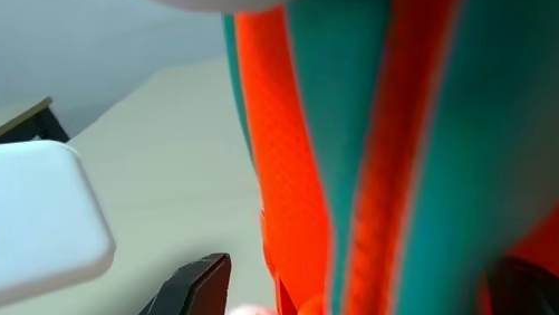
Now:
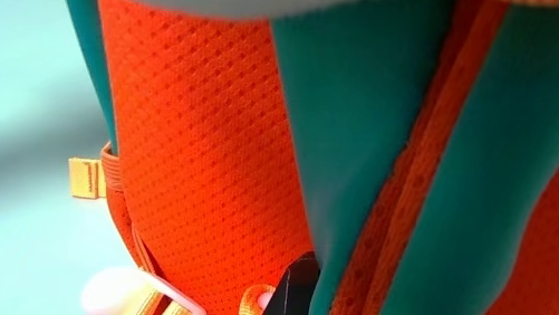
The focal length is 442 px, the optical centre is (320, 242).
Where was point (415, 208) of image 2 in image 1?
moved
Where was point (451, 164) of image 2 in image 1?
moved
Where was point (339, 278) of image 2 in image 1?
moved
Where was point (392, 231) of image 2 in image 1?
moved
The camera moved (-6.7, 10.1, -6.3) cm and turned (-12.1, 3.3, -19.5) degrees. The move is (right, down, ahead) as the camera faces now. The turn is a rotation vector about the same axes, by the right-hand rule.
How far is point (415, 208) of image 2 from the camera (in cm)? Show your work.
Same point in image 1: it moved, so can't triangulate
Depth by eye ≈ 6.1 cm
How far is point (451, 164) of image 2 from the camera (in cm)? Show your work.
Same point in image 1: it moved, so can't triangulate
Depth by eye ≈ 5.6 cm
